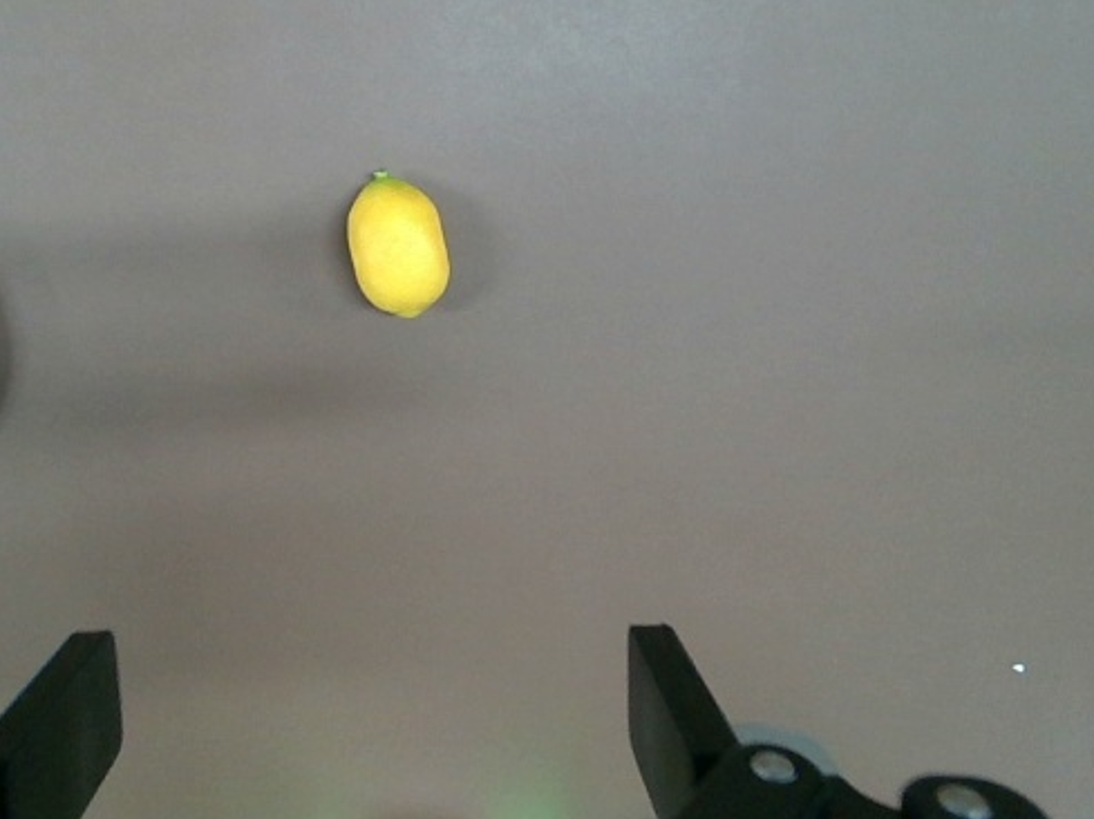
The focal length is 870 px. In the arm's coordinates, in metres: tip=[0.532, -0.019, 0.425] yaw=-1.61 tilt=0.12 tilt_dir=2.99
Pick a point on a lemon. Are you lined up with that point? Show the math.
Lemon: at (394, 224)
Going straight down, the gripper lands at: (416, 280)
Error right in the picture: about -0.012 m
Error up in the picture: about 0.034 m
Picture right, in the arm's axes = (cos(yaw), sin(yaw)) = (cos(-1.61), sin(-1.61)) = (-0.039, -0.999)
Picture up, in the arm's axes = (-sin(yaw), cos(yaw)) = (0.999, -0.039)
Move = error right * picture right + error up * picture up = -0.012 * (-0.039, -0.999) + 0.034 * (0.999, -0.039) = (0.034, 0.011) m
Target = tip + move = (0.532, -0.019) + (0.034, 0.011) = (0.566, -0.008) m
Distance to move = sqrt(0.034^2 + 0.011^2) = 0.036 m
Lined up (within 0.02 m)? 0.036 >= 0.02, so no
